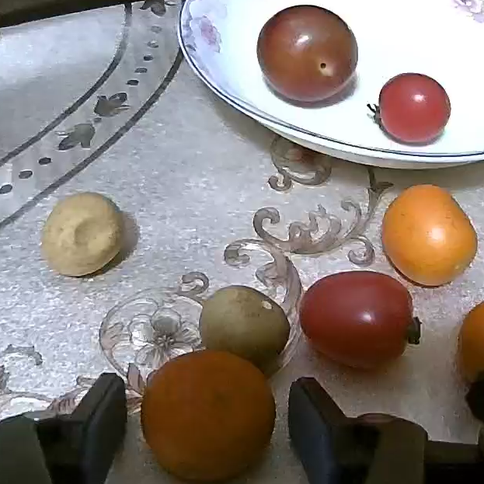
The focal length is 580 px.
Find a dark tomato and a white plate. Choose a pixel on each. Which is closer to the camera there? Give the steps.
Dark tomato: pixel (355, 313), depth ~ 15.8 cm
White plate: pixel (419, 15), depth ~ 27.8 cm
Compare the depths: 15.8 < 27.8
Closer to the camera: dark tomato
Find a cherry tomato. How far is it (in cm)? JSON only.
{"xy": [416, 106], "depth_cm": 20.8}
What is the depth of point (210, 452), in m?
0.134
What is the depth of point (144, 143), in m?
0.235
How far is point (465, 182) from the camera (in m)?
0.218
